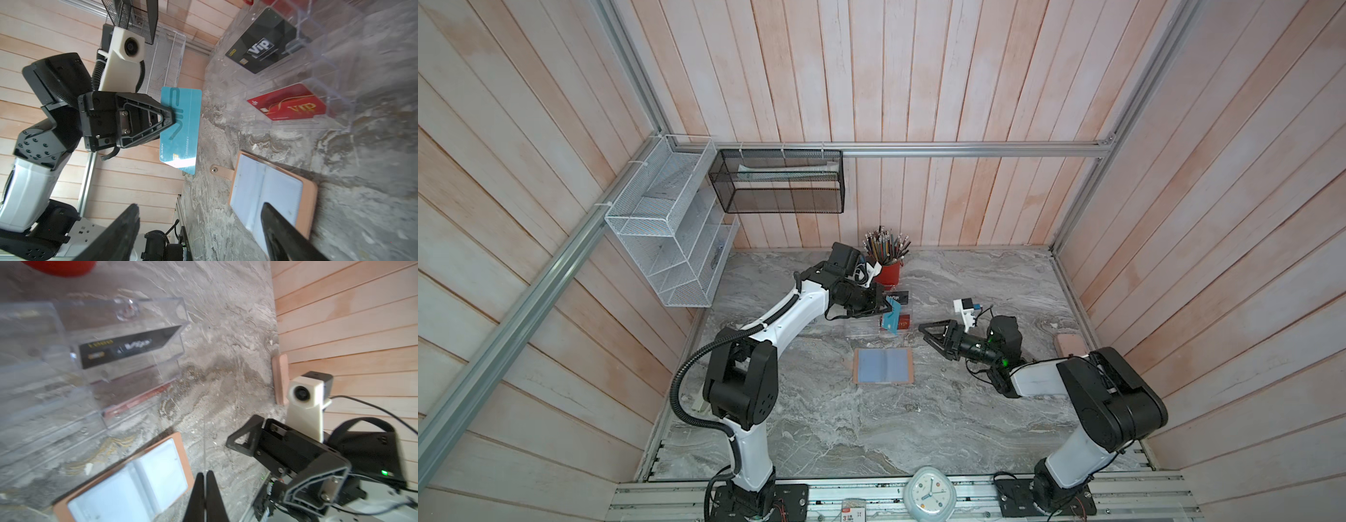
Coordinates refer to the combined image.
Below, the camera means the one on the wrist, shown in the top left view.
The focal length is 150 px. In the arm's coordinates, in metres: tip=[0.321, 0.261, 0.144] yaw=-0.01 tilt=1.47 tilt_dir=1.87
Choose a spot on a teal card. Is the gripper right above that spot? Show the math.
Teal card: at (181, 126)
Going straight down, the gripper lands at: (340, 227)
Offset right in the image ≈ -0.012 m
Offset up in the image ≈ 0.080 m
Image right, in the arm's axes = (cos(yaw), sin(yaw)) = (cos(-0.01), sin(-0.01)) = (1.000, -0.010)
Image up, in the arm's axes = (-sin(yaw), cos(yaw)) = (0.010, 1.000)
Move = offset right × image right + offset up × image up = -0.012 × (1.000, -0.010) + 0.080 × (0.010, 1.000) = (-0.011, 0.080) m
New position = tip + move = (0.321, 0.261) + (-0.011, 0.080) = (0.310, 0.341) m
Length of the move = √((-0.011)² + 0.080²) = 0.081 m
Lined up (within 0.02 m)? 0.081 ≥ 0.02, so no
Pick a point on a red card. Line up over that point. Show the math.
Red card: at (289, 103)
Going straight down, the gripper lands at: (340, 227)
Offset right in the image ≈ 0.038 m, after correcting for the viewing angle (in raw pixels, the point is left of the landing spot)
Offset up in the image ≈ 0.104 m
Image right, in the arm's axes = (cos(yaw), sin(yaw)) = (cos(-0.01), sin(-0.01)) = (1.000, -0.010)
Image up, in the arm's axes = (-sin(yaw), cos(yaw)) = (0.010, 1.000)
Move = offset right × image right + offset up × image up = 0.038 × (1.000, -0.010) + 0.104 × (0.010, 1.000) = (0.039, 0.104) m
New position = tip + move = (0.321, 0.261) + (0.039, 0.104) = (0.360, 0.365) m
Length of the move = √(0.039² + 0.104²) = 0.111 m
Lined up before moving (within 0.02 m)? 0.111 ≥ 0.02, so no
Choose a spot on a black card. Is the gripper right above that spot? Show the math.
Black card: at (262, 45)
Going straight down, the gripper lands at: (340, 227)
Offset right in the image ≈ 0.070 m, after correcting for the viewing angle (in raw pixels, the point is left of the landing spot)
Offset up in the image ≈ 0.145 m
Image right, in the arm's axes = (cos(yaw), sin(yaw)) = (cos(-0.01), sin(-0.01)) = (1.000, -0.010)
Image up, in the arm's axes = (-sin(yaw), cos(yaw)) = (0.010, 1.000)
Move = offset right × image right + offset up × image up = 0.070 × (1.000, -0.010) + 0.145 × (0.010, 1.000) = (0.071, 0.144) m
New position = tip + move = (0.321, 0.261) + (0.071, 0.144) = (0.392, 0.405) m
Length of the move = √(0.071² + 0.144²) = 0.161 m
Lined up (within 0.02 m)? 0.161 ≥ 0.02, so no
